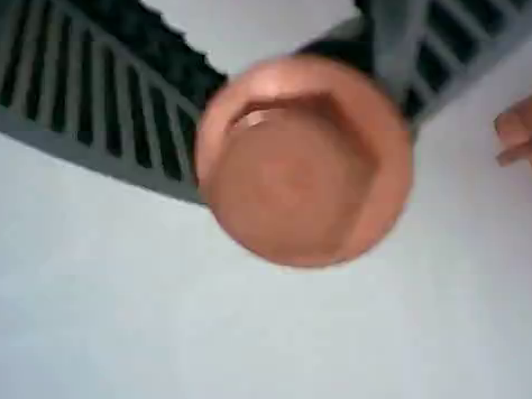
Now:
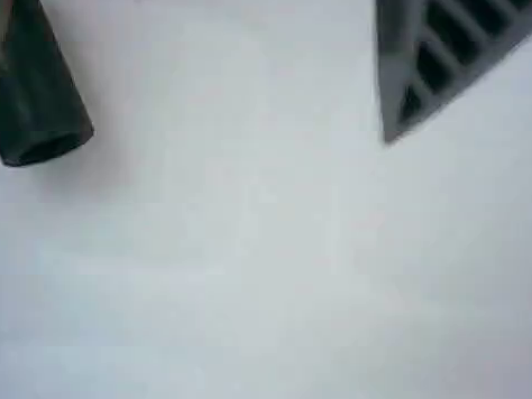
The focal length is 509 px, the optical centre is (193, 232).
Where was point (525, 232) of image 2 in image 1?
[177, 226]
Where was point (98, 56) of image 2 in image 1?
out of view
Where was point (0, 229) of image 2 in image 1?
out of view
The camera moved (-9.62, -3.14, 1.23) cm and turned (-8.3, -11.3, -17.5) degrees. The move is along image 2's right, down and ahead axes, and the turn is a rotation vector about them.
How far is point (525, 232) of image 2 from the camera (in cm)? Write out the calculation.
In image 1: (177, 226)
Lens distortion: small
With the camera's turn undone = (177, 226) rotated by (8.3, 11.3, 17.5) degrees = (291, 163)
Shift in x = 291 - 525 = -234 px
Pixels from centre = 291 - 193 = 98 px
Depth = (focal length * move right - pixels from centre * move ahead) / shift = (509 * (-9.62) - 98 * 1.23) / (-234) = (-4896.58 - 120.54) / (-234) = -5017.12 / (-234) = 21.4 cm
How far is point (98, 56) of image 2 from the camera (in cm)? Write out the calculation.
In image 1: out of view, so can't triangulate
Depth by eye ~ 20.6 cm
